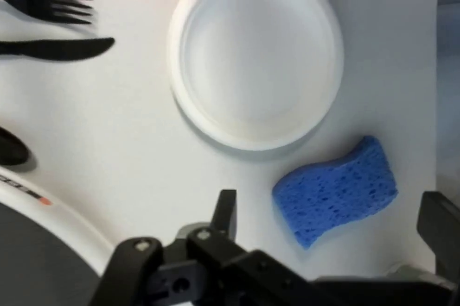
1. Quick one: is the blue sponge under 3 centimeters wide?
no
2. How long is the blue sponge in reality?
At full length, the blue sponge measures close to 11.2 centimeters.
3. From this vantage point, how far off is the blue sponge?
The distance between the lens and the blue sponge is 32.0 centimeters.
